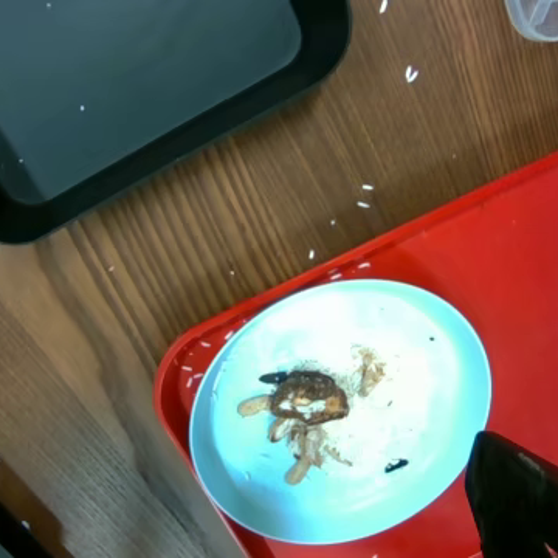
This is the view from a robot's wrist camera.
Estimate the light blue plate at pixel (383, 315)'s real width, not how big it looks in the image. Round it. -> 18 cm, roughly.
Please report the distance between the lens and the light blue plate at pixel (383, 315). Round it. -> Somewhere near 29 cm.
